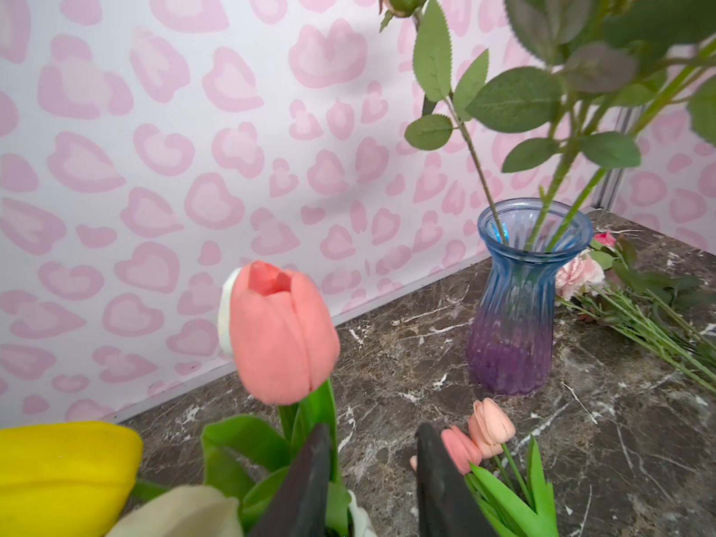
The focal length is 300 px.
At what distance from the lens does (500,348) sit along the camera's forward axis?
35.1 cm

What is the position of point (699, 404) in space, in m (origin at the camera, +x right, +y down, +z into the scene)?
(0.406, 0.151, 0.337)

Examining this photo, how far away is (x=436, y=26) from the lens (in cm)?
24.4

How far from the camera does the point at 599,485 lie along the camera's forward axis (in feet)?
0.989

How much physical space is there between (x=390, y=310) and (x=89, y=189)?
1.428 feet

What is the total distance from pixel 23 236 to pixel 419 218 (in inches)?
20.67

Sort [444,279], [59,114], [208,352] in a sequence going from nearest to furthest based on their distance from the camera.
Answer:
1. [59,114]
2. [208,352]
3. [444,279]

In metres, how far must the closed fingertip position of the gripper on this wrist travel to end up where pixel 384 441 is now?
0.320

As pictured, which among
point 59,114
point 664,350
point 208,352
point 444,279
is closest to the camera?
point 59,114

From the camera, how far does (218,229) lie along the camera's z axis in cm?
42.7

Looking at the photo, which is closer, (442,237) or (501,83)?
(501,83)

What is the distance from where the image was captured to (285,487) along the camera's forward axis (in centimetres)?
6.8

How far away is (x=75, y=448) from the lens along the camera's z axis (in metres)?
0.097

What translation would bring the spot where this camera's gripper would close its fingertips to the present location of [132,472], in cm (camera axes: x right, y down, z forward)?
(-8.0, 1.4, 0.9)

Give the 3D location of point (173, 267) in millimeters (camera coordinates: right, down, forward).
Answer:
(-253, -2, 429)

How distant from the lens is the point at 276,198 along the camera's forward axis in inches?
17.14

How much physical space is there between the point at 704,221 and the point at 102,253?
39.64 inches

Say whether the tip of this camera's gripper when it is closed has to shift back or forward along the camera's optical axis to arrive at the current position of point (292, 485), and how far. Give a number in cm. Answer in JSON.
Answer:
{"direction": "back", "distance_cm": 2.7}

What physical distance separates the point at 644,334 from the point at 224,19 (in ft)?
2.060

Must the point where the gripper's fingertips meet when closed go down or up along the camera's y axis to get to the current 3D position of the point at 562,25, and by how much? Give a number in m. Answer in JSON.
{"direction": "up", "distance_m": 0.130}

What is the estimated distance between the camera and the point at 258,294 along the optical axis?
0.094 metres

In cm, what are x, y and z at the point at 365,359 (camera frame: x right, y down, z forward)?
(1.3, 13.3, 47.2)

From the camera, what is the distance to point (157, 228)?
39.9 centimetres

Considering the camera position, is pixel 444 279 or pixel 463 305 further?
pixel 444 279

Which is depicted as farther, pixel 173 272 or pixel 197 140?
pixel 173 272

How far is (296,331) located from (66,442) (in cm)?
7.8

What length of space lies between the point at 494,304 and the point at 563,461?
7.03 inches
